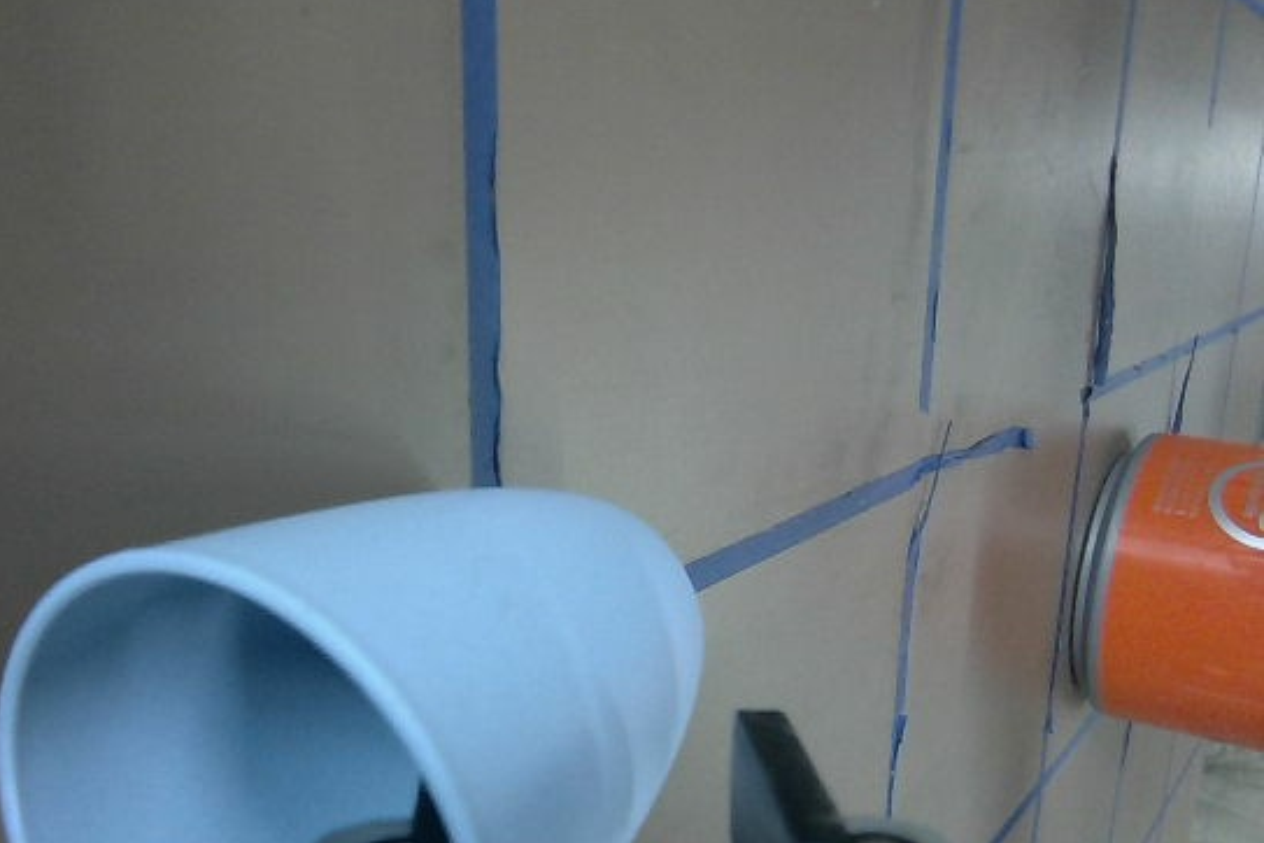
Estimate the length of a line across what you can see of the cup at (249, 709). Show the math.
True size: about 10.1 cm
Opposite edges: (6, 673), (667, 772)
Apparent size = sqrt((667 - 6)^2 + (772 - 673)^2) = 668 px
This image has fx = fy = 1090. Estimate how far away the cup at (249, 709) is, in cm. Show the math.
Depth = focal length * true size / apparent size = 1090 * 10.1 / 668 = 16.5 cm
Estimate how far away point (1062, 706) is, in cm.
67.0
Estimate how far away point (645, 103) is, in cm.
25.2
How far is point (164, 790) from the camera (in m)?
0.173
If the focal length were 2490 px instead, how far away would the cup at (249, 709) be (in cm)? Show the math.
Depth = focal length * true size / apparent size = 2490 * 10.1 / 668 = 37.6 cm
